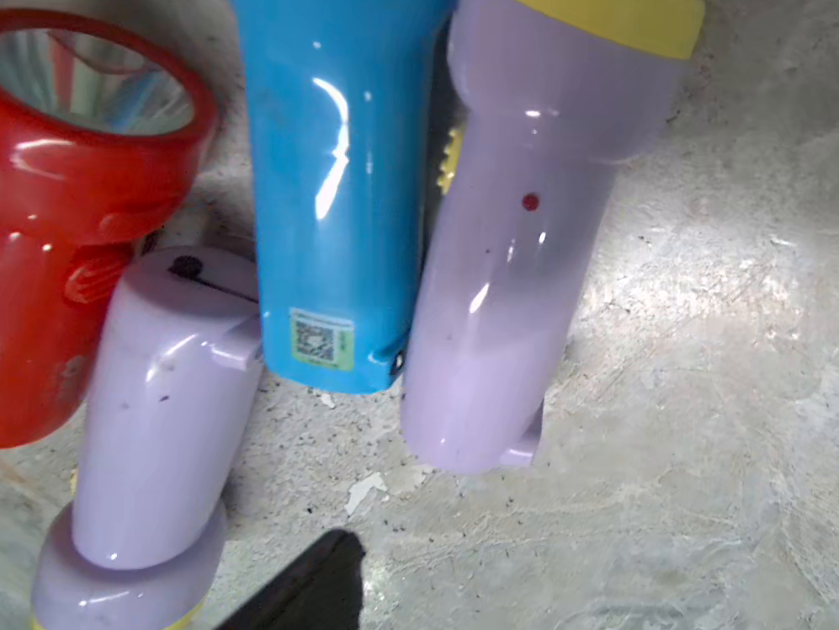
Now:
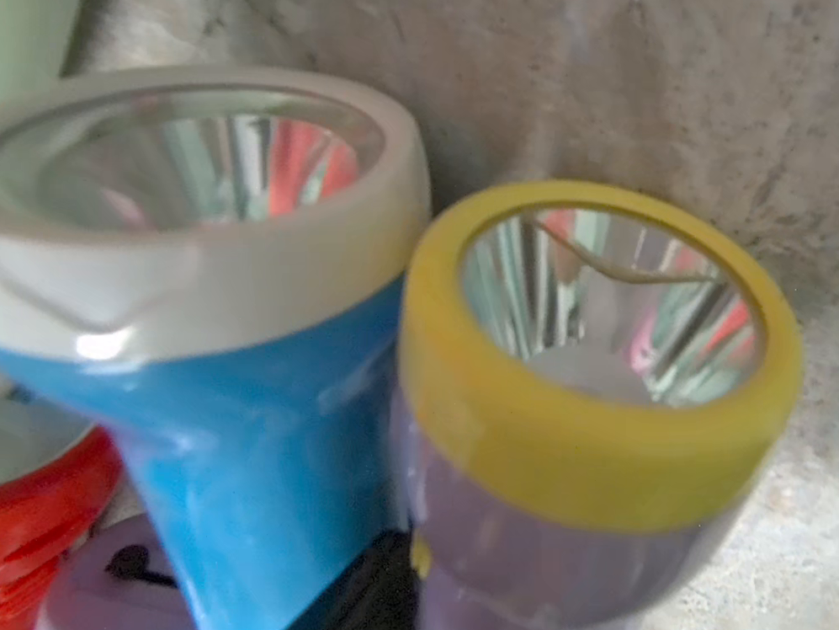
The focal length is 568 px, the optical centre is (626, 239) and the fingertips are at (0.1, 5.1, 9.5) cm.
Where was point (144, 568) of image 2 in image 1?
[197, 274]
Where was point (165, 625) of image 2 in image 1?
[223, 305]
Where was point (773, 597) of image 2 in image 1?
[693, 300]
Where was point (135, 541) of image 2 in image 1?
[189, 254]
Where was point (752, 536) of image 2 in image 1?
[679, 242]
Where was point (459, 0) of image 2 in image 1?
out of view
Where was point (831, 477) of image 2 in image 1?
[733, 186]
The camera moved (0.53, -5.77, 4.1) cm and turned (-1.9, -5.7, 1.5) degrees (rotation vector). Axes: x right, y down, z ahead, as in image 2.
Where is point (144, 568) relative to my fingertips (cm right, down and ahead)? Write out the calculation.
Same point in image 1: (197, 274)
Lens distortion: small
Without the rotation = (197, 274) rotated by (1.9, 5.7, -1.5) degrees = (281, 263)
Disparity in y = 263 − 568 = -305 px
Pixels from centre = 263 − 239 = 24 px
Depth = (focal length × move down − pixels from centre × move ahead) / disparity = (568 × (-5.77) − 24 × 4.1) / (-305) = (-3277.36 − 98.4) / (-305) = -3375.76 / (-305) = 11.1 cm
Right of the camera ≈ -9.5 cm
Down from the camera ≈ 6.0 cm
Offset = (right, down, depth) − fingertips = (-9.5, 6.0, 11.1) − (0.1, 5.1, 9.5) = (-9.6, 0.9, 1.6) cm
Would closing now pinch that exact spot? no
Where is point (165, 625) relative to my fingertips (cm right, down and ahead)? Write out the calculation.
Same point in image 1: (223, 305)
Lens distortion: small
Without the rotation = (223, 305) rotated by (1.9, 5.7, -1.5) degrees = (305, 292)
Disparity in y = 292 − 625 = -333 px
Pixels from centre = 292 − 239 = 53 px
Depth = (focal length × move down − pixels from centre × move ahead) / disparity = (568 × (-5.77) − 53 × 4.1) / (-333) = (-3277.36 − 217.3) / (-333) = -3494.66 / (-333) = 10.5 cm
Right of the camera ≈ -8.6 cm
Down from the camera ≈ 6.7 cm
Offset = (right, down, depth) − fingertips = (-8.6, 6.7, 10.5) − (0.1, 5.1, 9.5) = (-8.7, 1.6, 1.0) cm
Would closing now pinch that exact spot? no
